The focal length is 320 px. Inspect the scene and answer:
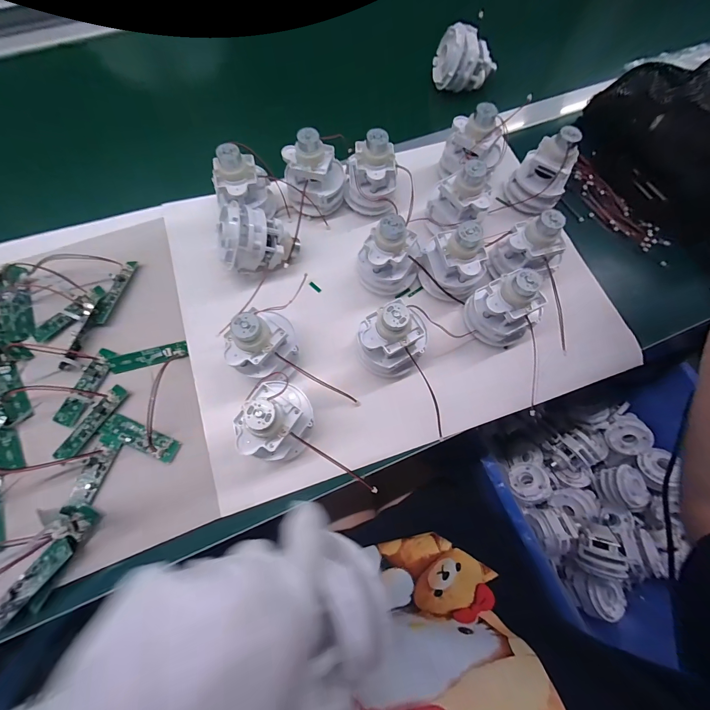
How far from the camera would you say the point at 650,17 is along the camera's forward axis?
78.3 cm

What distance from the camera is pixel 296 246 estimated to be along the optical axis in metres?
0.365

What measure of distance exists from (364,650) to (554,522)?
1.791ft

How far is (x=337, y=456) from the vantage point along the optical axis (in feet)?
1.019

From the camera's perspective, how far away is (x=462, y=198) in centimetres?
34.4

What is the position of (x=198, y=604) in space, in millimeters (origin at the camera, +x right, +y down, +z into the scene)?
(-56, 90, 113)

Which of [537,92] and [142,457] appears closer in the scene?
[142,457]

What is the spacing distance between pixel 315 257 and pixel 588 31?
1089 mm

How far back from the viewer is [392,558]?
13.21 inches

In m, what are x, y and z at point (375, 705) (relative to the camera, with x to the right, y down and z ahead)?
(0.012, 0.211, 0.190)

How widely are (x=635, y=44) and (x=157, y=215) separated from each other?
124.3 cm

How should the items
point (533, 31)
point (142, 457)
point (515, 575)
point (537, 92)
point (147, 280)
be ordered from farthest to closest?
point (537, 92), point (533, 31), point (515, 575), point (147, 280), point (142, 457)

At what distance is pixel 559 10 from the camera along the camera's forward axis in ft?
2.704

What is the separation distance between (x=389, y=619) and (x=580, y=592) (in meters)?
0.585

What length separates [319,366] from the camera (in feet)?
1.132

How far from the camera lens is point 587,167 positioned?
1.411ft

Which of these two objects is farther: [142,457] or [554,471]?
[554,471]

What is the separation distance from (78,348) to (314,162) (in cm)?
32.3

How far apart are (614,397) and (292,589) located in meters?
0.749

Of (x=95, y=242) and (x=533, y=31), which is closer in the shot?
(x=95, y=242)

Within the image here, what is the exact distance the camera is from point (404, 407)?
0.332m

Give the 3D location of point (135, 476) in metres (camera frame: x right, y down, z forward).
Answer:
(-0.210, 0.116, 0.302)

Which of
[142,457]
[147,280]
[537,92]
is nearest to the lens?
[142,457]
